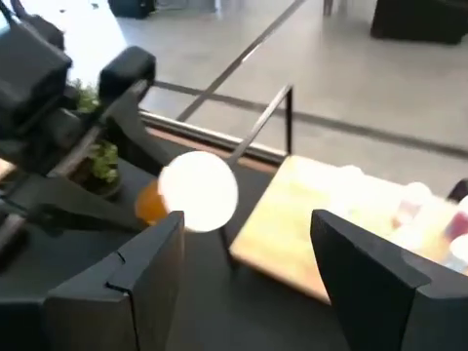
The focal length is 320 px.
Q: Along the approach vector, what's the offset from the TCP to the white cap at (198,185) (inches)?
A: 2.4 inches
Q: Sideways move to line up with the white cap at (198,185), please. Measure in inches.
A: 1.0 inches to the left
